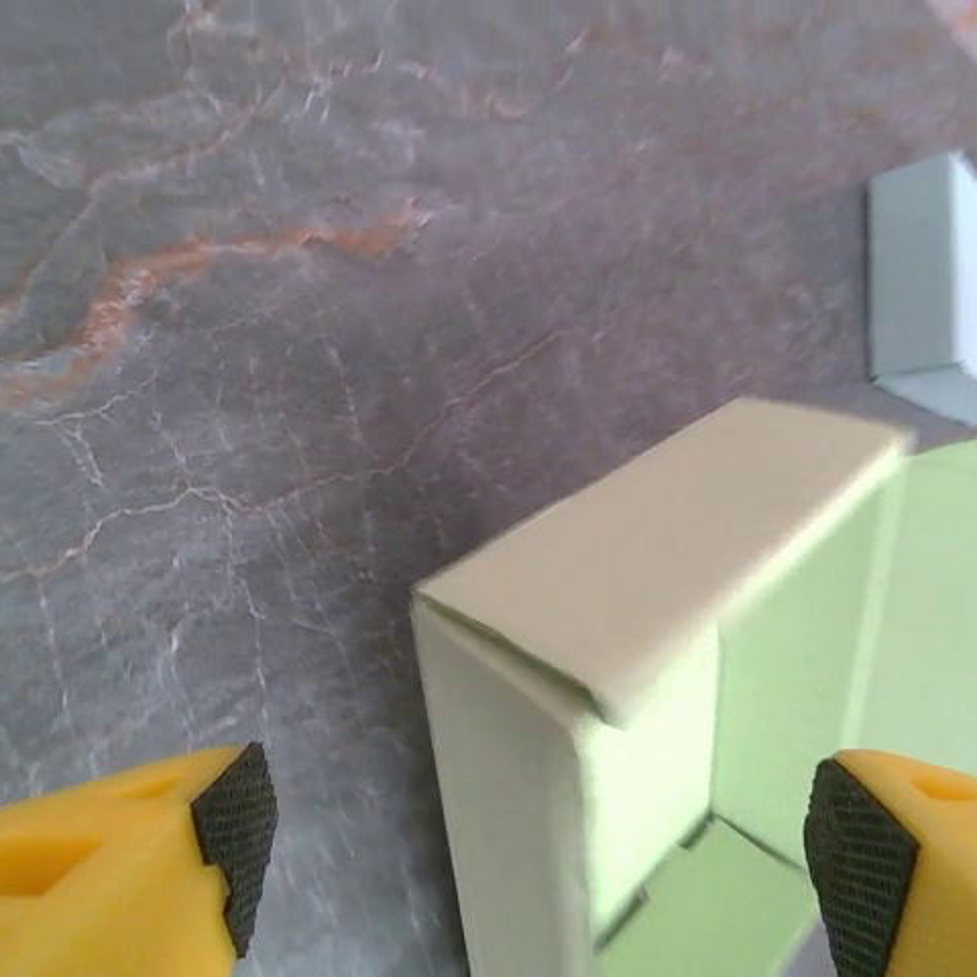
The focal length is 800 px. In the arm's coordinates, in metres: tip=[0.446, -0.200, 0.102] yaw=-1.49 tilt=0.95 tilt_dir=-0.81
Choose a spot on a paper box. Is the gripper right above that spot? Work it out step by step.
Paper box: at (644, 662)
Where the gripper would land: (205, 702)
Gap right in the picture ≈ 0.023 m
Gap up in the picture ≈ 0.012 m
Picture right, in the arm's axes = (cos(yaw), sin(yaw)) = (cos(-1.49), sin(-1.49)) = (0.081, -0.997)
Picture up, in the arm's axes = (-sin(yaw), cos(yaw)) = (0.997, 0.081)
Move = gap right * picture right + gap up * picture up = 0.023 * (0.081, -0.997) + 0.012 * (0.997, 0.081) = (0.014, -0.022) m
Target = tip + move = (0.446, -0.200) + (0.014, -0.022) = (0.460, -0.222) m
Distance to move = sqrt(0.014^2 + (-0.022)^2) = 0.026 m
Lined up (within 0.02 m)? 0.026 >= 0.02, so no
